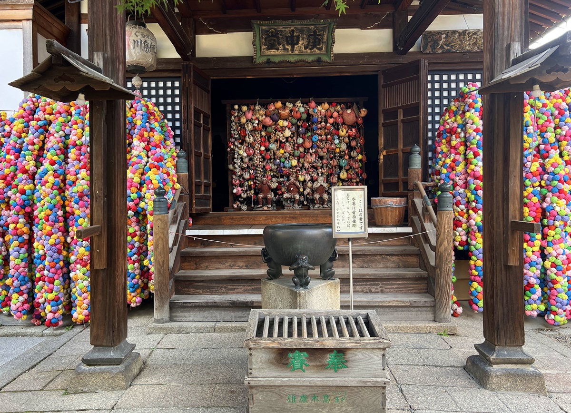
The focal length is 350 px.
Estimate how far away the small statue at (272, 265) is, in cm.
317.6
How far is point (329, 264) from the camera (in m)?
3.16
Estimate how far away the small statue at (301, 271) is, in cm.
281.6
